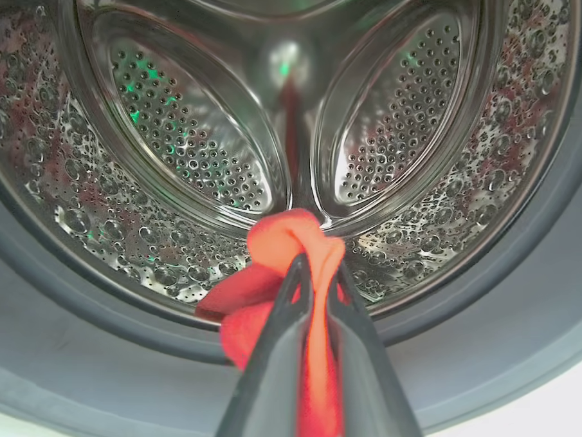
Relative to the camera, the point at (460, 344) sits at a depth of 13.1 centimetres.
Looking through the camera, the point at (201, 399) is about 15.6 centimetres away.
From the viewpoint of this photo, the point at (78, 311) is 17.6 centimetres away.
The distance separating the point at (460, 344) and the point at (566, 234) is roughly 6.3 centimetres.
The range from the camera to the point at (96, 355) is 15.9 centimetres.
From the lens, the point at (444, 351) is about 13.5 centimetres away.
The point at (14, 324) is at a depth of 14.9 centimetres.
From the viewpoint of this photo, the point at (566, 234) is 10.8 centimetres away.
